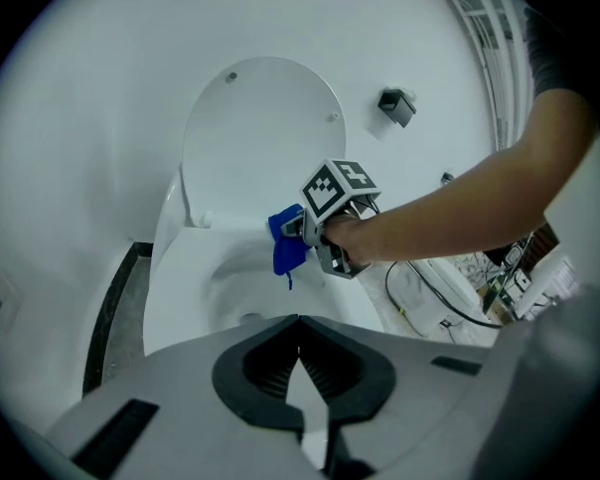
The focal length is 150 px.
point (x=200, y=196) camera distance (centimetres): 27
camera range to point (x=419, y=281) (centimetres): 87
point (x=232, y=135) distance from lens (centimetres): 25
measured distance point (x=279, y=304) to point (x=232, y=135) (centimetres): 43
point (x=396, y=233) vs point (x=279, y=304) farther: point (x=279, y=304)
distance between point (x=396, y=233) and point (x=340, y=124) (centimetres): 33
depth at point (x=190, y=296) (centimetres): 17
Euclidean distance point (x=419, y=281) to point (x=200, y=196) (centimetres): 127
